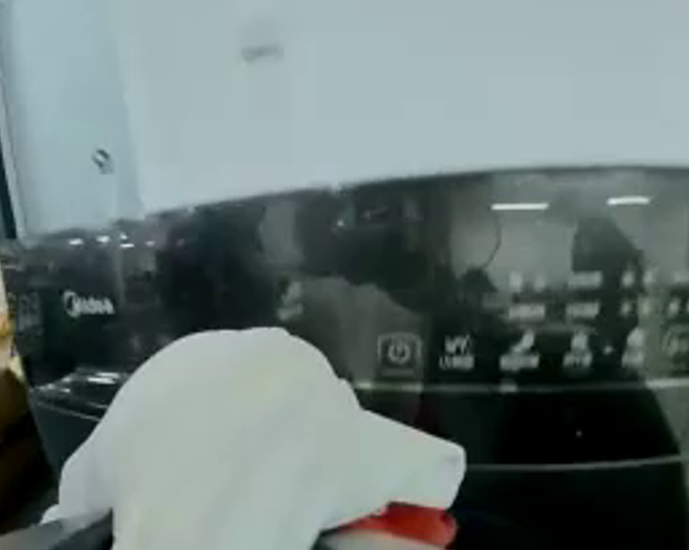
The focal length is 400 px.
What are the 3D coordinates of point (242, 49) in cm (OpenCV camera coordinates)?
(-20.8, -53.9, 89.6)

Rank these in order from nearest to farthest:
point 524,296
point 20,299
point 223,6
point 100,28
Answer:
point 524,296
point 20,299
point 223,6
point 100,28

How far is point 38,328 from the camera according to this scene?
0.235 meters

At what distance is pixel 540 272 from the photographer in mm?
182

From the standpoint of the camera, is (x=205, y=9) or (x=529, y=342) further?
(x=205, y=9)

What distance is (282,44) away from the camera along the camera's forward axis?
2.913ft

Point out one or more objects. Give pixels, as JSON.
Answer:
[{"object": "cloth", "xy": [229, 457]}]

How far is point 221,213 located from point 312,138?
786 mm

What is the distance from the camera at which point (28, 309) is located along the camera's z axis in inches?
9.23

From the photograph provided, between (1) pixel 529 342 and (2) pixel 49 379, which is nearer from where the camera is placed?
(1) pixel 529 342

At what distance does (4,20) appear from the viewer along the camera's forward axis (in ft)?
4.003

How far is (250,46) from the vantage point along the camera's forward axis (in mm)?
895

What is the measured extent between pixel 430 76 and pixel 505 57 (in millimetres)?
166

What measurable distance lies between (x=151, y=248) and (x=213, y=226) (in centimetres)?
4.1

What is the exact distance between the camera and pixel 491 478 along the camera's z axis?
0.201 meters

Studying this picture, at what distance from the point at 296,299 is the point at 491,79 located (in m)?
0.866

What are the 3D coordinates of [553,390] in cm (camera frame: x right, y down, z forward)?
(9.9, 5.0, 18.9)

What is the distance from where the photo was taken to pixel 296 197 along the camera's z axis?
0.620 feet
